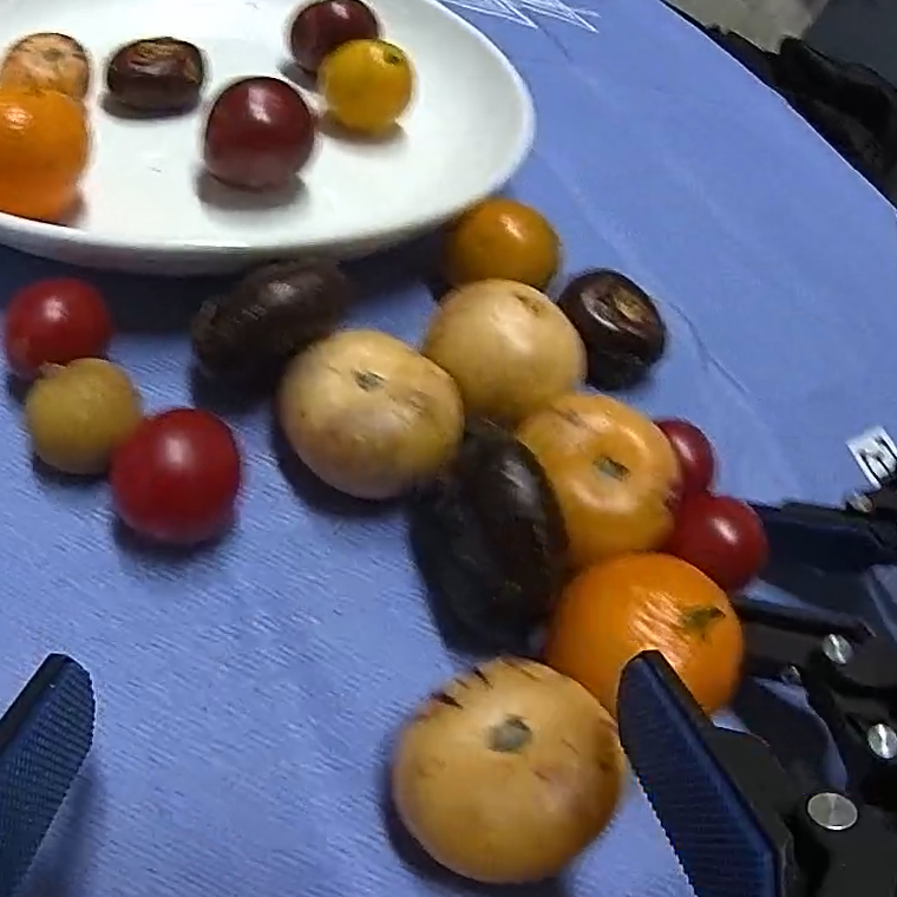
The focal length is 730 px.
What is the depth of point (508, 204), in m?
0.216
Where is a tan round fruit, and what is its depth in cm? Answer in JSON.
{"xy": [508, 765], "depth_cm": 12.2}
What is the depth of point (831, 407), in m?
0.252
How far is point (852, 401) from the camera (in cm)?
25.8
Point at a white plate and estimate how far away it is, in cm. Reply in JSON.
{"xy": [154, 211], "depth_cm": 22.3}
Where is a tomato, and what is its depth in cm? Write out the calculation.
Pixel: (179, 466)
Edge pixels: (175, 410), (175, 543)
Size in the image = 543 - 410 = 133 px
Physical size ≈ 3.0 cm
Distance from the camera = focal length × physical size / size in the image = 730 × 3.0 / 133 = 16.5 cm
